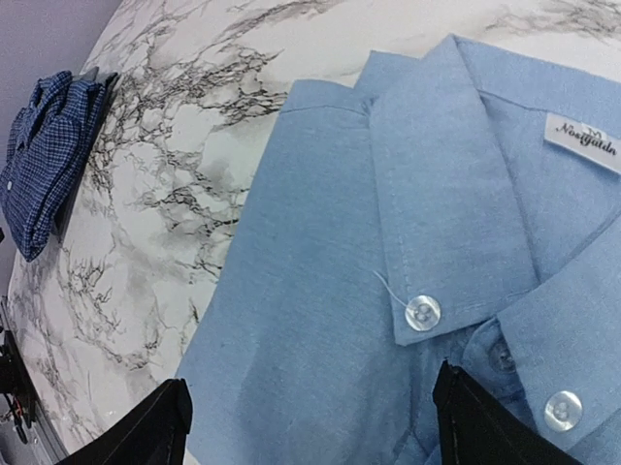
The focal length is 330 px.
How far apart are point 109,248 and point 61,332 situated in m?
0.14

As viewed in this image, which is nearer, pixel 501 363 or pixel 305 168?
pixel 501 363

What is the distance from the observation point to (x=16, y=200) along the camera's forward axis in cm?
32.1

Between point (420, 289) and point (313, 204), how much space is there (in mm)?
52

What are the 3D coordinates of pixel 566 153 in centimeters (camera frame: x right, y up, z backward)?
(8.9, 2.6, -8.6)

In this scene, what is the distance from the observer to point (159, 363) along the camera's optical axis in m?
0.20

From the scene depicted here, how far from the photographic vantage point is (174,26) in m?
0.31

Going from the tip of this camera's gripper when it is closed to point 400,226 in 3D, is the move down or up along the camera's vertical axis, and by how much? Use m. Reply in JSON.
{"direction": "up", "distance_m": 0.053}

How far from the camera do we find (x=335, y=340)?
11.2cm

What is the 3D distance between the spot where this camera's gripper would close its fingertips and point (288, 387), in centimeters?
2.4

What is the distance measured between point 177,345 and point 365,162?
0.16 meters

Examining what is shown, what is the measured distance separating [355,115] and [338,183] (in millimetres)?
32

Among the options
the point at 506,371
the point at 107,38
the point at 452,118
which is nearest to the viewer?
the point at 506,371

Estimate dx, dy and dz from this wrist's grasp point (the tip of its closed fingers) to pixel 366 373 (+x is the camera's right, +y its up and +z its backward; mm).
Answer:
(20, 4, -10)

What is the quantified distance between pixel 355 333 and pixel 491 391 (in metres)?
0.05

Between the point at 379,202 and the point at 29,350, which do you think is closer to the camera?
the point at 379,202

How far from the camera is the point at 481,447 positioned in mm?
66

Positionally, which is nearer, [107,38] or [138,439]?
[138,439]

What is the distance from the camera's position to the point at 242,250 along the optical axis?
0.15 metres

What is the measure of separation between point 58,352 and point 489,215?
0.41m

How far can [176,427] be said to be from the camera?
3.32 inches

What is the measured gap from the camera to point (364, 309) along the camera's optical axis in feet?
0.36

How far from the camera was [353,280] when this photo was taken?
0.373 ft

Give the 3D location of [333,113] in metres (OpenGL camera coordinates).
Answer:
(0.013, 0.050, -0.137)

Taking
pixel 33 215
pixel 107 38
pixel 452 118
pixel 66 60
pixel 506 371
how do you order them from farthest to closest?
pixel 66 60, pixel 107 38, pixel 33 215, pixel 452 118, pixel 506 371

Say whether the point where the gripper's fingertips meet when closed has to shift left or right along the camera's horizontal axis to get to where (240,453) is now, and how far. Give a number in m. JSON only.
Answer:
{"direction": "left", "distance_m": 0.027}

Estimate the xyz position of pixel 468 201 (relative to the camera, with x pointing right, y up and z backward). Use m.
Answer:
(0.054, 0.009, -0.099)
